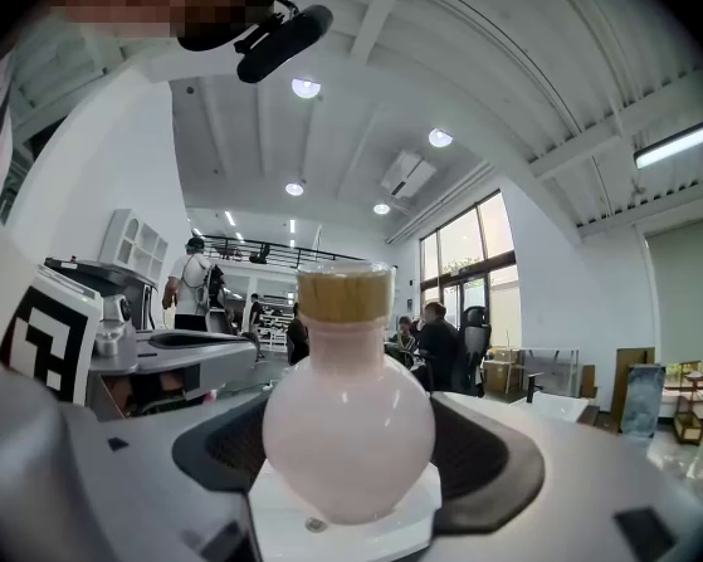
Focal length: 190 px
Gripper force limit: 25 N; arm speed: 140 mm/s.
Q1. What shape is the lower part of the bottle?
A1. Round, like a globe

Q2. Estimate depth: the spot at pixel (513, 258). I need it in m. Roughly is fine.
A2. ~3.3 meters.

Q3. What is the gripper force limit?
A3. 25 N

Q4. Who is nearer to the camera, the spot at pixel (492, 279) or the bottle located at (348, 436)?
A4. The bottle located at (348, 436).

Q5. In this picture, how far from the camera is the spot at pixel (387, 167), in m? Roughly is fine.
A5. ~5.3 meters.

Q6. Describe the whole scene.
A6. A wide-angle view shows a pinkish, round-bodied bottle between the dark pads of a gripper. Behind it is a high-ceilinged white room with round ceiling lights, tall windows and several people. A black-and-white square marker is on the left, and boxes and panels stand on the right.

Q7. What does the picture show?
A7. A pale pink bottle with a wood-look stopper is held up close to the camera in a large white indoor space.

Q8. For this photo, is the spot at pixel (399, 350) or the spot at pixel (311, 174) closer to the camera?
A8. The spot at pixel (399, 350).

